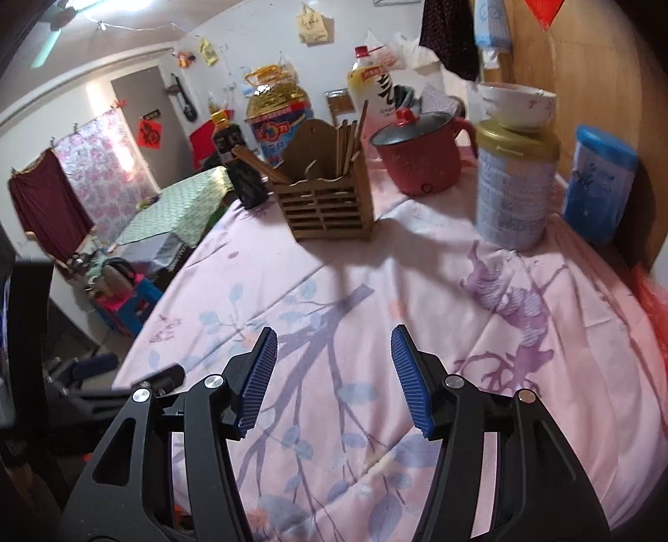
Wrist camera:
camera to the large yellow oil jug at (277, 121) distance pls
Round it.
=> 54 centimeters
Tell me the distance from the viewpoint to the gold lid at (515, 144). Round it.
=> 23 centimeters
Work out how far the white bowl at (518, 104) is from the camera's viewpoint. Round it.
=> 20 centimeters
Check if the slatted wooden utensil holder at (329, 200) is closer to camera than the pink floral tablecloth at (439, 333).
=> no
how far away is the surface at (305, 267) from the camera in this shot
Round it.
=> 41 centimeters
